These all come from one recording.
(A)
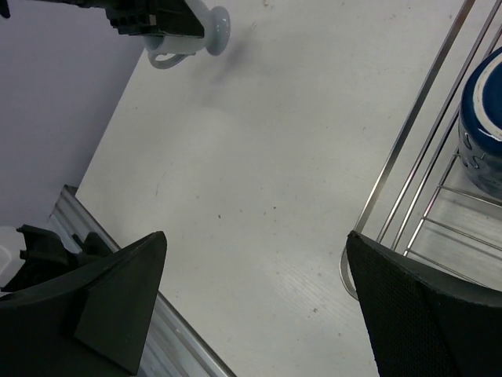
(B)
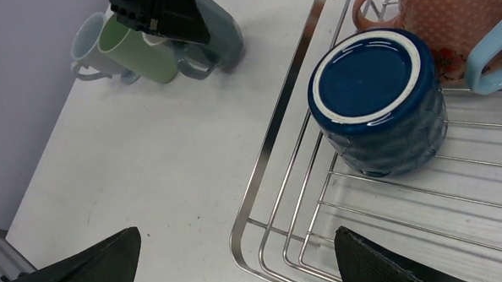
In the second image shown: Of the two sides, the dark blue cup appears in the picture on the right.
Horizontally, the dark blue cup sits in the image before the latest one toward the right.
